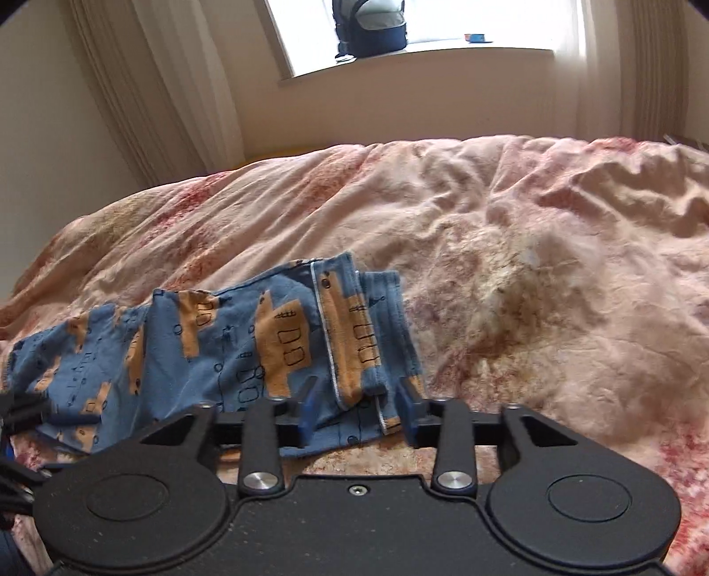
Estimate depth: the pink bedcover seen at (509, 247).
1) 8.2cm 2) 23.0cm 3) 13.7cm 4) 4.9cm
2) 23.0cm
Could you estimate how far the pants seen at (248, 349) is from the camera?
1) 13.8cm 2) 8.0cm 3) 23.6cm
3) 23.6cm
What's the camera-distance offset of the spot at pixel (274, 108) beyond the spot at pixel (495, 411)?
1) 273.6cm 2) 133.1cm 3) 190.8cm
2) 133.1cm
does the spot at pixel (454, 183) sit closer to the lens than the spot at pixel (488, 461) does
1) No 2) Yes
1) No
